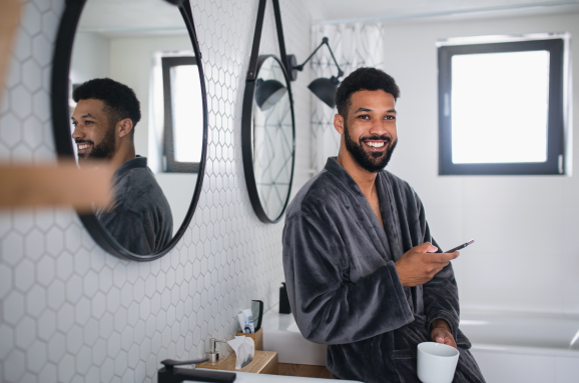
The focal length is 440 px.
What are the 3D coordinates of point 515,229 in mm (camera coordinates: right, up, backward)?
(1465, -247, -2882)

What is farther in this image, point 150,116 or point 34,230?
point 150,116

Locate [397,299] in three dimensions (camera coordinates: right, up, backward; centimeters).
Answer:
(29, -29, -119)

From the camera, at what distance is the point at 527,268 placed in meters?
2.88

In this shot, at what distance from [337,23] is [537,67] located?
1.41 m

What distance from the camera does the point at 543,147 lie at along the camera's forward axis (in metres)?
2.94

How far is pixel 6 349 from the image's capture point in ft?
2.06

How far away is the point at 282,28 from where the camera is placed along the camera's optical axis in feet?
6.91

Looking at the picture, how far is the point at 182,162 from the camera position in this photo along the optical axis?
1.07 meters

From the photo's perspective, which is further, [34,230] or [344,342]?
[344,342]

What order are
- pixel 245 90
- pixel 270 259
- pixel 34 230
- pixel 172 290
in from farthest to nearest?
pixel 270 259
pixel 245 90
pixel 172 290
pixel 34 230

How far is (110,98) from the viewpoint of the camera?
79 centimetres

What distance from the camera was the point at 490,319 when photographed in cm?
276

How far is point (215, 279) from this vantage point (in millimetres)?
1360

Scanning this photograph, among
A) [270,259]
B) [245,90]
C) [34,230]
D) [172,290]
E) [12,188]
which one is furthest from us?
[270,259]

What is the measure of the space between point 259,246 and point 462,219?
171 cm

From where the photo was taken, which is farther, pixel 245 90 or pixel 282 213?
pixel 282 213

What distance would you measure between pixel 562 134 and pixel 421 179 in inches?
37.1

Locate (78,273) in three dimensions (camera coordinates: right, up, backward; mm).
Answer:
(-362, -141, -759)

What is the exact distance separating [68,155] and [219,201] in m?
0.72

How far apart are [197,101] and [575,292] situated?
2.79 m

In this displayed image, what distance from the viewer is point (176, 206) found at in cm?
104

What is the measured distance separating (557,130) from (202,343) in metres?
2.71
